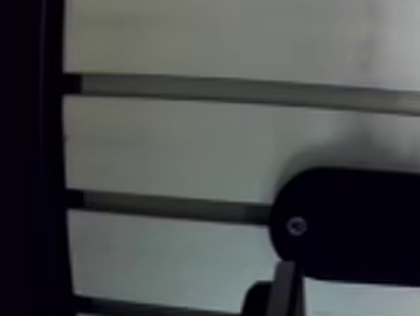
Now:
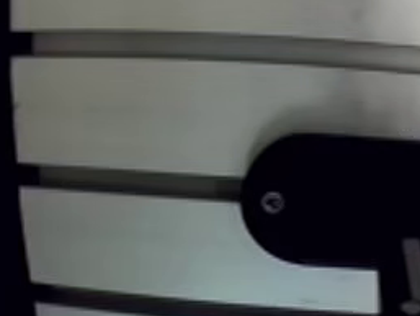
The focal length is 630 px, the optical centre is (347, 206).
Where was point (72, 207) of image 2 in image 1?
[116, 228]
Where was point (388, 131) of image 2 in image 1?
[393, 165]
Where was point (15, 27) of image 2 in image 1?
[67, 69]
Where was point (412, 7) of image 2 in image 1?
[414, 58]
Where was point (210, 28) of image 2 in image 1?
[241, 75]
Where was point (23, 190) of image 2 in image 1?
[71, 213]
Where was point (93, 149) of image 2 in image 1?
[136, 178]
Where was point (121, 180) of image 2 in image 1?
[160, 206]
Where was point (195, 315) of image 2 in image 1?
out of view
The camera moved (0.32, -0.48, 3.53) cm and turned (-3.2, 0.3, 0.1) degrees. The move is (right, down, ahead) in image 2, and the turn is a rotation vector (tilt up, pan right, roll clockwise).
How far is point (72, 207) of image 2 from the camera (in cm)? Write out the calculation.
Match in image 1: (116, 228)
Lens distortion: too large to triangulate
Depth ~ 22.0 cm
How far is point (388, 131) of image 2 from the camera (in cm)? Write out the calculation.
Match in image 1: (393, 165)
Lens distortion: small
Without the rotation = (393, 165) rotated by (3.2, -0.3, -0.1) degrees = (390, 129)
Disparity in x = 390 - 388 = 2 px, too small to triangulate
Depth ~ 21.3 cm
